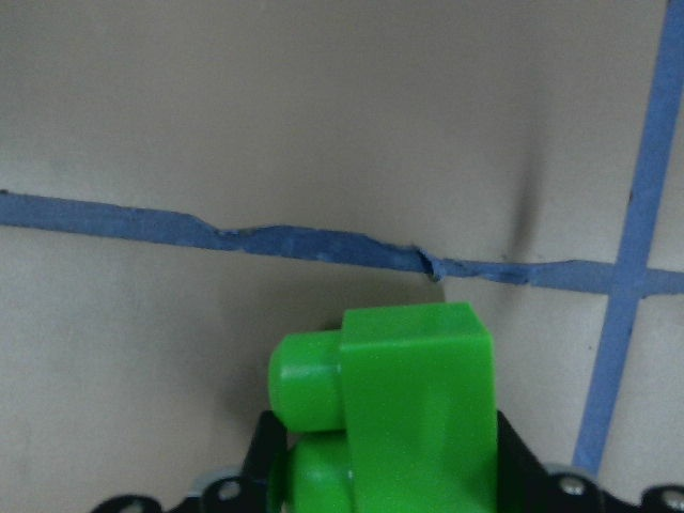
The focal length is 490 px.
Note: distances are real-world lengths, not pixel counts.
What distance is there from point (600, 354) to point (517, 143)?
0.243ft

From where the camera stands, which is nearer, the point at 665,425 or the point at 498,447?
the point at 498,447

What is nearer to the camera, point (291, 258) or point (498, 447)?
point (498, 447)

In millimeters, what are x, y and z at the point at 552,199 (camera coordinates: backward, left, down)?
(-152, -63, -17)

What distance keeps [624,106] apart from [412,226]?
73mm

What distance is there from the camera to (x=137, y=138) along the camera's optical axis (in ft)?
0.483

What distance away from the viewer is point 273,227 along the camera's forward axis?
0.500 ft

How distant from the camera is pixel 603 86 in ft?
0.479

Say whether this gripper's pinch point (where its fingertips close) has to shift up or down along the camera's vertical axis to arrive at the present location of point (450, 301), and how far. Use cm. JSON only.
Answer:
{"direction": "up", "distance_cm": 4.5}

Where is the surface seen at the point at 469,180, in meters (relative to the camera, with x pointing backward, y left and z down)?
(-0.151, -0.037, -0.022)

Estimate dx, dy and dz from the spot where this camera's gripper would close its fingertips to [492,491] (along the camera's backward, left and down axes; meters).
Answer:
(0.032, -0.026, 0.002)

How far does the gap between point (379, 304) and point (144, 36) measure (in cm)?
10.6

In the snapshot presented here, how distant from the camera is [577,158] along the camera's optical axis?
15.0 cm

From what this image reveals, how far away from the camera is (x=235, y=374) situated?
16.1 cm

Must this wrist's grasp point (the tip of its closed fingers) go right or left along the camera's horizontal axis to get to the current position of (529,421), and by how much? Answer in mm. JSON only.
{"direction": "right", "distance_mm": 50}

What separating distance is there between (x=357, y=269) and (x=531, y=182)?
0.060 metres

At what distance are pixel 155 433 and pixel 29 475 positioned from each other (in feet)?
0.154

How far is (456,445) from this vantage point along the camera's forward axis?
0.127 m

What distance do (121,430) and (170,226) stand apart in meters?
0.072

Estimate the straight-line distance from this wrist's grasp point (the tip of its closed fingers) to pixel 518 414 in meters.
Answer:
0.047

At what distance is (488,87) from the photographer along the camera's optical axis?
0.478 feet

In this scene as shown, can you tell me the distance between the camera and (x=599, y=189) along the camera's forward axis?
0.498 ft

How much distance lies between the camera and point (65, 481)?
167 millimetres

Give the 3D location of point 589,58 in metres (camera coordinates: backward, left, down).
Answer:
(-0.145, -0.071, -0.057)
